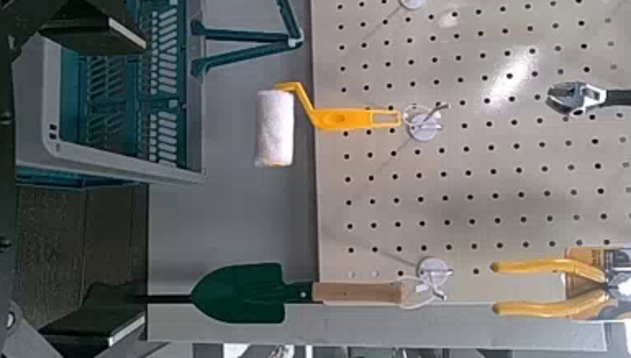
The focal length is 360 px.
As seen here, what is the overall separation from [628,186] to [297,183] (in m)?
0.388

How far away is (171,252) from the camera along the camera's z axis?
50.8cm

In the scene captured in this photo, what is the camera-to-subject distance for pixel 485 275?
405mm

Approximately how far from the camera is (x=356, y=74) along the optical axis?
45.6 centimetres

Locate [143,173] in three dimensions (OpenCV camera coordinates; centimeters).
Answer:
(-13.7, -0.5, 28.2)

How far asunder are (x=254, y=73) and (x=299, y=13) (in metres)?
0.108

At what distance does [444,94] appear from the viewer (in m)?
0.436

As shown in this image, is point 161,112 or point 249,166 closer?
point 161,112

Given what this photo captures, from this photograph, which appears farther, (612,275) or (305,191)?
(305,191)

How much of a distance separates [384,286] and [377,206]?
0.123 m

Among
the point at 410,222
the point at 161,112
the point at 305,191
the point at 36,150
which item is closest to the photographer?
the point at 36,150

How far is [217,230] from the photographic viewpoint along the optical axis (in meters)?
0.500

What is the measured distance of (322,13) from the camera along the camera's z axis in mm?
475

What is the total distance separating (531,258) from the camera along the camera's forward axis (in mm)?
399

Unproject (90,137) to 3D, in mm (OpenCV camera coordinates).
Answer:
(-254, -47, 400)

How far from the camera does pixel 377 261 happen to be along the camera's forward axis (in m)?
0.424

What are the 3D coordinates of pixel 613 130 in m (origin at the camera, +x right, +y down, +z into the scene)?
(0.343, -0.056, 0.402)

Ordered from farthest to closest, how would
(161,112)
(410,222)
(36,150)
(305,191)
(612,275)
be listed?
(305,191), (410,222), (161,112), (612,275), (36,150)

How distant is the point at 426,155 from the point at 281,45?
0.212 m

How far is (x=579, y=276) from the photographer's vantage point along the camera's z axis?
0.317m

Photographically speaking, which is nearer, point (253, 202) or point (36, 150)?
point (36, 150)

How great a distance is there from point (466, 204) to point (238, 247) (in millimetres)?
302

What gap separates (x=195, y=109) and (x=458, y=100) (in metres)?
0.307
